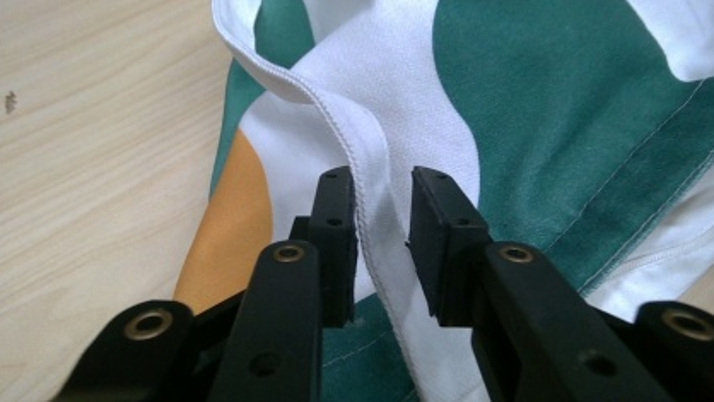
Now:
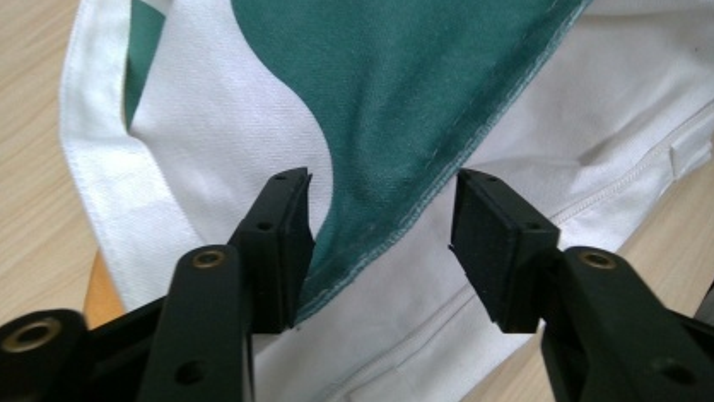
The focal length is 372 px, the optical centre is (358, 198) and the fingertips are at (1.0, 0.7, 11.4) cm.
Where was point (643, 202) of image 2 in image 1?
[699, 267]
